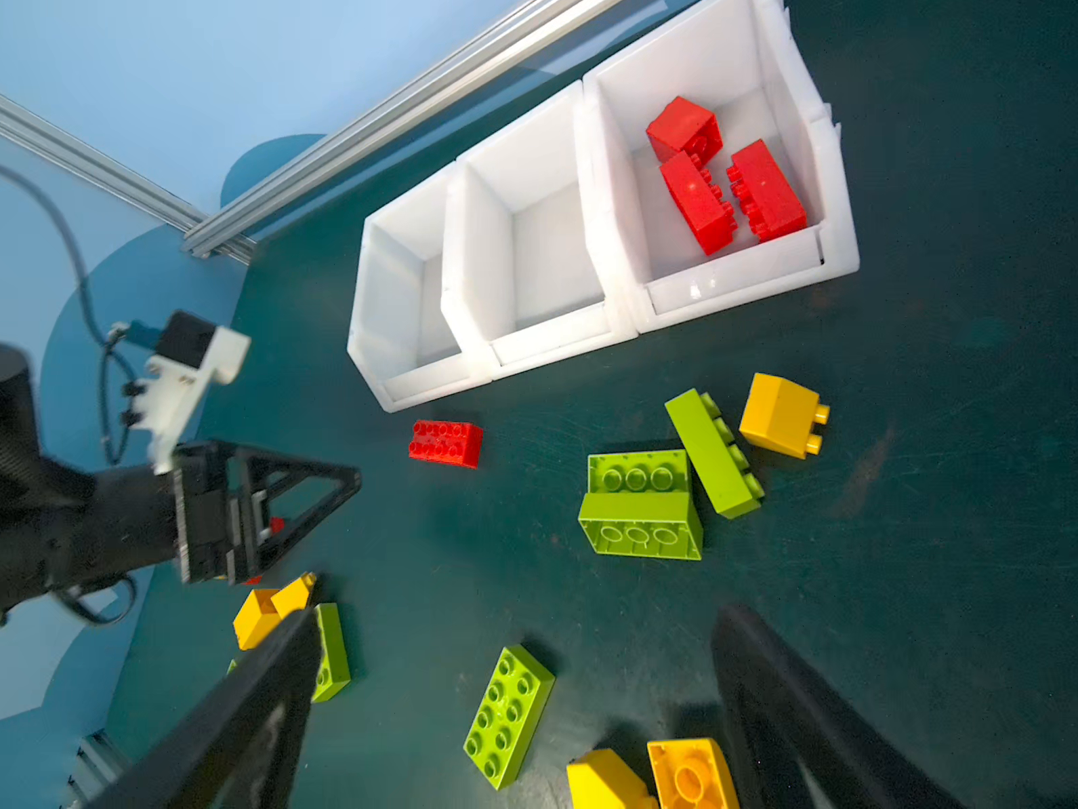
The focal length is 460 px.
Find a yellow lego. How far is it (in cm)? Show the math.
Position in the image: (782, 409)
Edge pixels: (775, 451), (796, 383)
Size in the image = √((796 - 775)² + (451 - 383)²) = 71 px
Physical size ≈ 3.6 cm
Depth = focal length × physical size / size in the image = 460 × 3.6 / 71 = 23.3 cm
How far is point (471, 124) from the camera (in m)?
0.541
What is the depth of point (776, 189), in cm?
27.4
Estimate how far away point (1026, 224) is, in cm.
22.8
